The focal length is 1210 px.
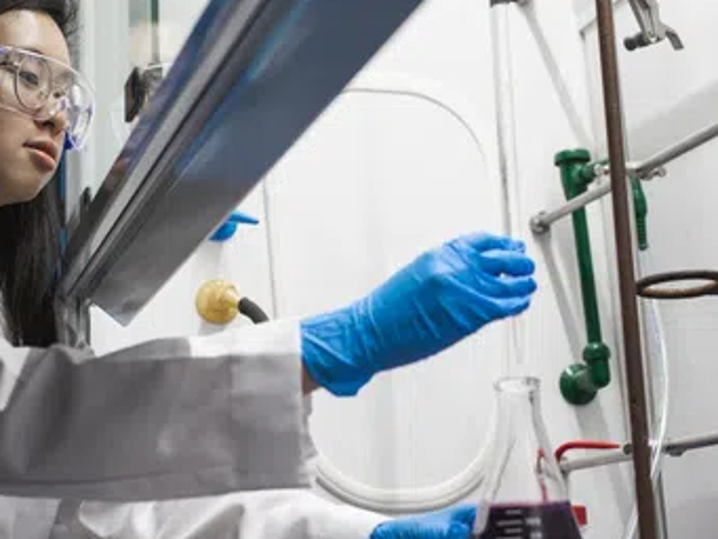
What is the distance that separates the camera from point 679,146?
6.04 feet

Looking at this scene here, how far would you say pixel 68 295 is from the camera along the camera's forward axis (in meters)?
1.62

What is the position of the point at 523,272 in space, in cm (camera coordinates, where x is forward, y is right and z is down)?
(103, 14, 0)

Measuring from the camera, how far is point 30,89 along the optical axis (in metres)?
1.30

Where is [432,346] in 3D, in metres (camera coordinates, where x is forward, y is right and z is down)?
(1.02, 0.06, 0.07)

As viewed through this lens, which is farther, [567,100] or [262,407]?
[567,100]

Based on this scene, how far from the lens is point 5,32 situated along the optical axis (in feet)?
4.45

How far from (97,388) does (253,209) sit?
95 cm

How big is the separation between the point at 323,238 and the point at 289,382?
946 millimetres

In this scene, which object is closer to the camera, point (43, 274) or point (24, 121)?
point (24, 121)

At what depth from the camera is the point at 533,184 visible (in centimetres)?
205

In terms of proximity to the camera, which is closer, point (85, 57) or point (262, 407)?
point (262, 407)

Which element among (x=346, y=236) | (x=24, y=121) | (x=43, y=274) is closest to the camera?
(x=24, y=121)

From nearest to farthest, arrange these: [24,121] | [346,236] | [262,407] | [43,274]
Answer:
[262,407] → [24,121] → [43,274] → [346,236]

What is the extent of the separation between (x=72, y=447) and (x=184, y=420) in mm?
82

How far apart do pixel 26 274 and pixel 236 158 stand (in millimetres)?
654

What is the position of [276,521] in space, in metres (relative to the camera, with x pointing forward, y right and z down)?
(1.47, -0.10, 0.31)

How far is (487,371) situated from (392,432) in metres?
0.18

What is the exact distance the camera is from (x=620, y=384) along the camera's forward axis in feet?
6.52

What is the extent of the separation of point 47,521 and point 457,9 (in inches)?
43.9

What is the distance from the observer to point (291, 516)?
1466 mm

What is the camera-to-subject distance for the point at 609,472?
1.94 meters

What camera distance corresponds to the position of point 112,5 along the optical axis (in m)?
1.45
